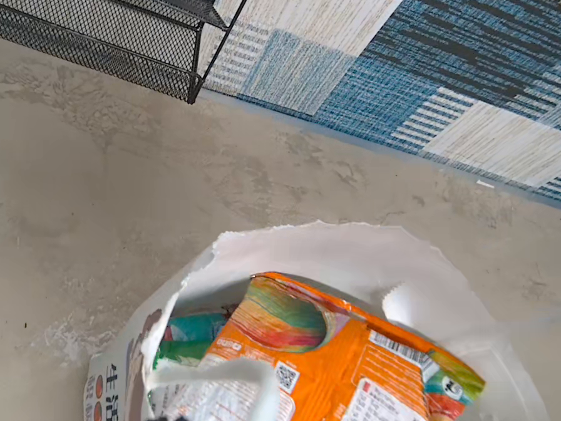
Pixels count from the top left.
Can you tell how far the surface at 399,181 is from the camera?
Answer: 72.5 centimeters
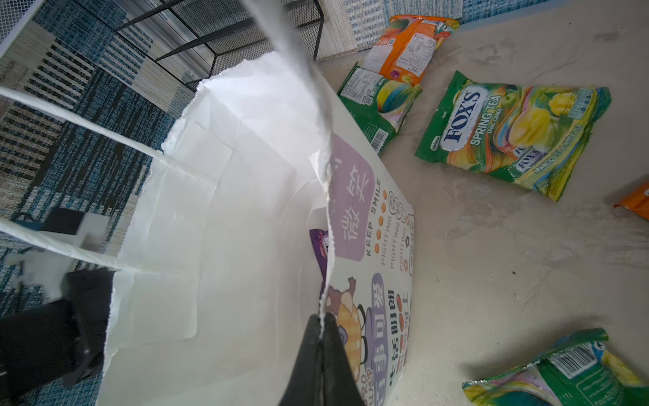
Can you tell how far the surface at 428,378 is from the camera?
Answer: 26.4 centimeters
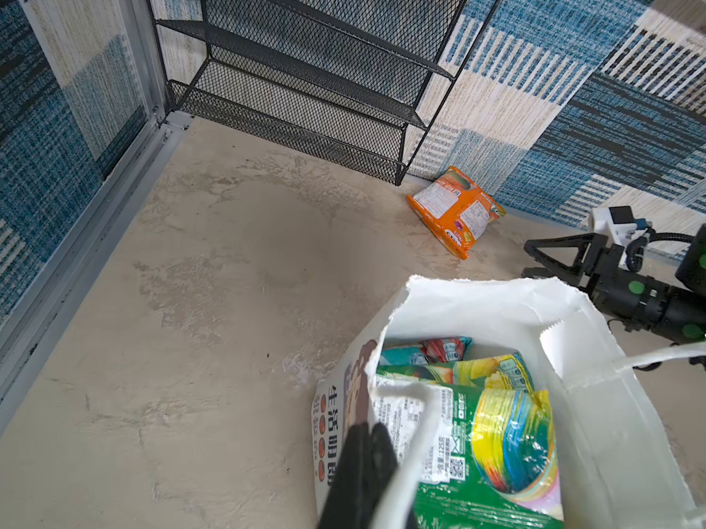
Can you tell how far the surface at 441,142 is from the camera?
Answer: 58.9 centimeters
